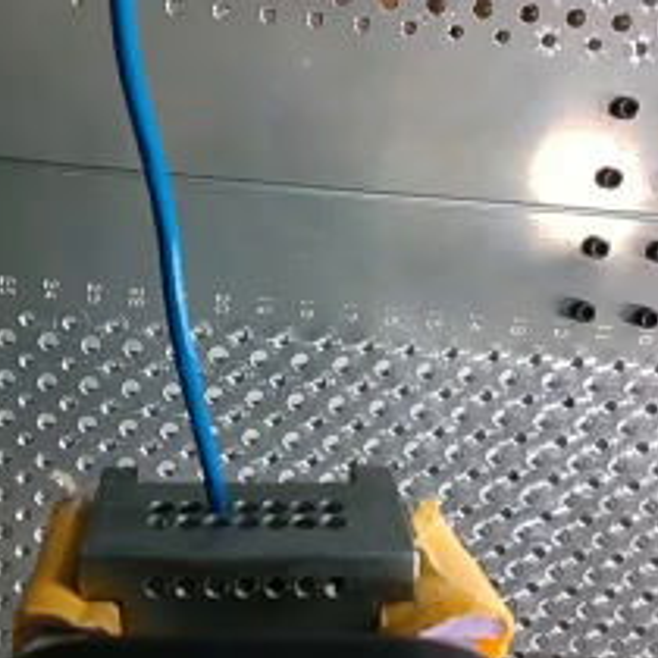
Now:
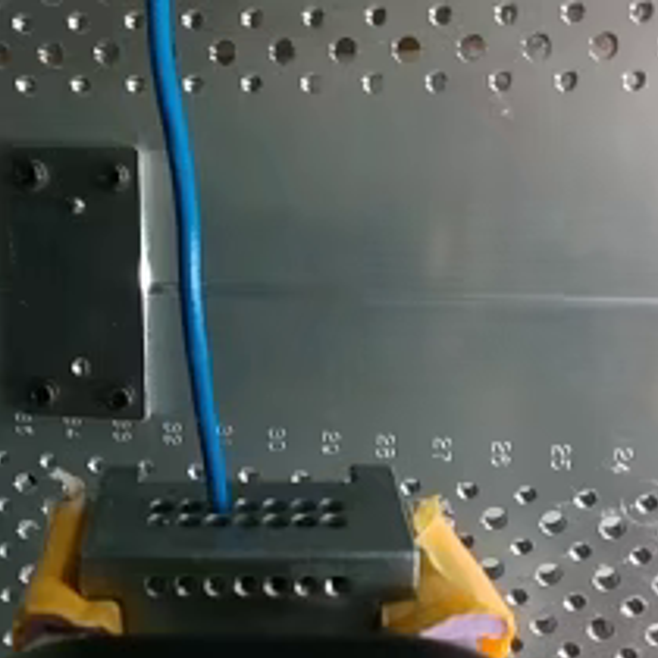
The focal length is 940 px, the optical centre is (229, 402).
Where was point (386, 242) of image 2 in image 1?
out of view
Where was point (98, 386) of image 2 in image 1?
out of view
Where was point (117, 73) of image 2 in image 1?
out of view
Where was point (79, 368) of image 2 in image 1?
out of view
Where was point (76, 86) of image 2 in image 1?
out of view
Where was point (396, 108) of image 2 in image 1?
out of view
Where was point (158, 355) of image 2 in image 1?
out of view
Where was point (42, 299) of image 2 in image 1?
out of view
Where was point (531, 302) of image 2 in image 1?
out of view
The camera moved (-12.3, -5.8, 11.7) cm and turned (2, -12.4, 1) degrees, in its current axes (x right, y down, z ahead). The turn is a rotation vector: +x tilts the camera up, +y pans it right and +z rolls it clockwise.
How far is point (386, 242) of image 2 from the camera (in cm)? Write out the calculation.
In image 1: out of view, so can't triangulate
Depth ≈ 32.2 cm
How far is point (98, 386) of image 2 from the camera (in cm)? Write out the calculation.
In image 1: out of view, so can't triangulate
Depth ≈ 35.3 cm
